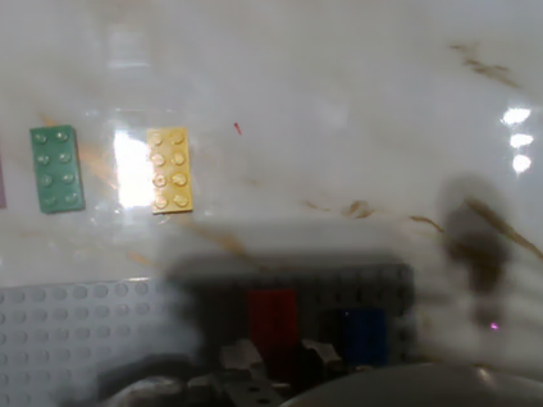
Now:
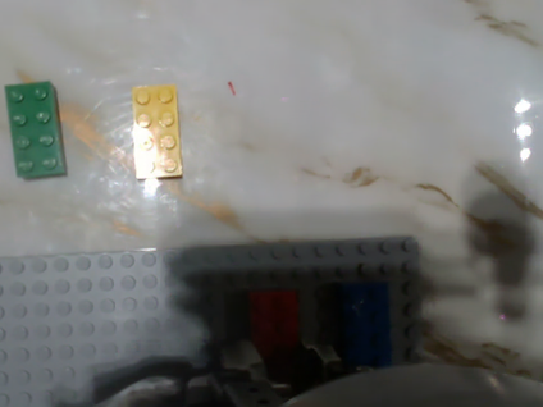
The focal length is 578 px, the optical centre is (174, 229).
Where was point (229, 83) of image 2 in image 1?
[236, 124]
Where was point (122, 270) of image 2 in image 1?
[136, 297]
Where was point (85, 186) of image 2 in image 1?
[102, 219]
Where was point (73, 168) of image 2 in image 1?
[91, 202]
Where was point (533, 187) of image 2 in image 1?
[516, 218]
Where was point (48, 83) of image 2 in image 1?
[69, 127]
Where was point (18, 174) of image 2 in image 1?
[41, 209]
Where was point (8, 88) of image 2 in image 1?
[32, 131]
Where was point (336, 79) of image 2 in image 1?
[333, 120]
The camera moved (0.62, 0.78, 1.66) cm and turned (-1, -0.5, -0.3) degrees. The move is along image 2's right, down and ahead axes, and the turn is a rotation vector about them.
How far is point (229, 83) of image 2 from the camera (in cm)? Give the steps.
In image 1: (236, 124)
Lens distortion: small
With the camera's turn undone = (236, 124) rotated by (1, 0.5, 0.3) degrees = (242, 114)
Parallax in y = 114 - 83 = 31 px
Pixels from centre = 114 - 229 = -115 px
Depth = (focal length * move down - pixels from centre * move ahead) / parallax = (578 * 0.78 - (-115) * 1.66) / 31 = (450.84 - (-190.9)) / 31 = 641.74 / 31 = 20.7 cm
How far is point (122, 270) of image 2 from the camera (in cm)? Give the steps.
In image 1: (136, 297)
Lens distortion: small
With the camera's turn undone = (136, 297) rotated by (1, 0.5, 0.3) degrees = (141, 287)
Parallax in x = 141 - 122 = 19 px
Pixels from centre = 141 - 174 = -33 px
Depth = (focal length * move right - pixels from centre * move ahead) / parallax = (578 * 0.62 - (-33) * 1.66) / 19 = (358.36 - (-54.78)) / 19 = 413.14 / 19 = 21.7 cm
